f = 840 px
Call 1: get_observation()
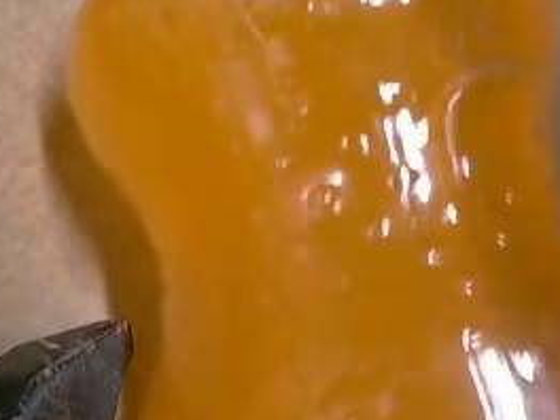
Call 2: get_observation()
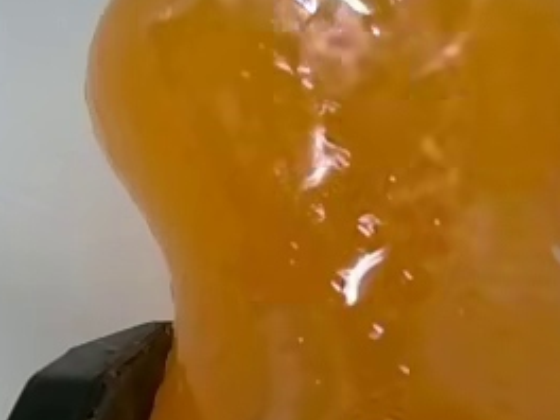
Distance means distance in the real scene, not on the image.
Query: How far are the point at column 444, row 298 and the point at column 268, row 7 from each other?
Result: 2.9 cm
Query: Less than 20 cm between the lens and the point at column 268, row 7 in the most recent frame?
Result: yes
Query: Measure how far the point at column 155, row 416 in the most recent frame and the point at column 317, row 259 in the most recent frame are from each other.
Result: 2.3 cm
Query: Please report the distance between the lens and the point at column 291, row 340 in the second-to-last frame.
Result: 7.9 cm
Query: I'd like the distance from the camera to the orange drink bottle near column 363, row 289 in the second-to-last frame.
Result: 8.0 cm
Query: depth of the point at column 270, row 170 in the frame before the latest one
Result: 8.5 cm
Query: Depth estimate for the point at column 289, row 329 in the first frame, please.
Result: 8.0 cm
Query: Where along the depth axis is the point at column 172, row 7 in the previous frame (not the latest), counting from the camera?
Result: 9.2 cm
